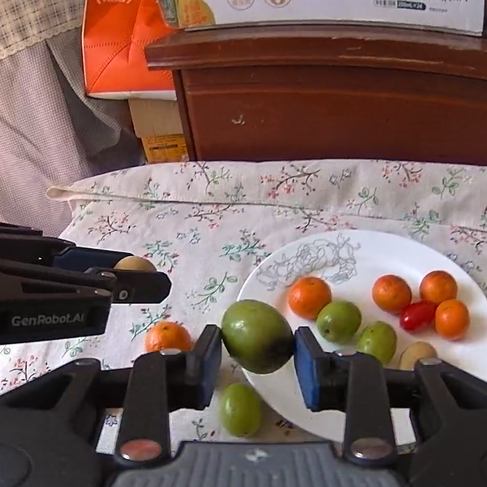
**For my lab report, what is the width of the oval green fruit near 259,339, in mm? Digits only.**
29

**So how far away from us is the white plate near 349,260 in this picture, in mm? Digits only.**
338

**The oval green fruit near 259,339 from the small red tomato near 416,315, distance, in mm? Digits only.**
180

